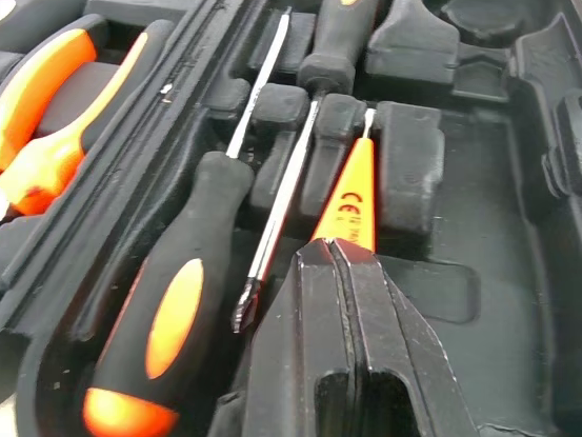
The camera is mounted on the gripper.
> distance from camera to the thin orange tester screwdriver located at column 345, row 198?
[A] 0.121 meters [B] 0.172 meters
A
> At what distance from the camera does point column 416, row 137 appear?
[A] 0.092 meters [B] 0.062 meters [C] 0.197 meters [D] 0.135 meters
D
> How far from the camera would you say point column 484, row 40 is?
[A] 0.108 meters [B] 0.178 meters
B
